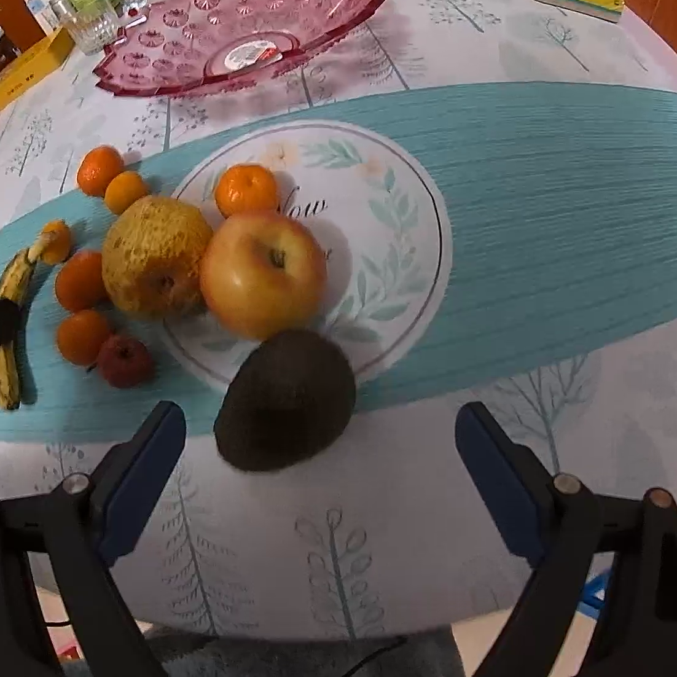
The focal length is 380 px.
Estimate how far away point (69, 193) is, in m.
0.29
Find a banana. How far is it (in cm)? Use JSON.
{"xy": [13, 284], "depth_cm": 23.0}
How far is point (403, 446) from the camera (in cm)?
18.2
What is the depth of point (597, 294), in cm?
18.9
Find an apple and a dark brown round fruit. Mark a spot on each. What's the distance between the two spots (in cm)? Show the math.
Apple: at (262, 268), depth: about 16.5 cm
Dark brown round fruit: at (289, 400), depth: about 14.9 cm
Offset in the image plane: about 5.7 cm
Depth offset = 16.5 - 14.9 = 1.6 cm
Distance = sqrt(offset in the image plane^2 + depth offset^2) = sqrt(5.7^2 + 1.6^2) = 5.9 cm
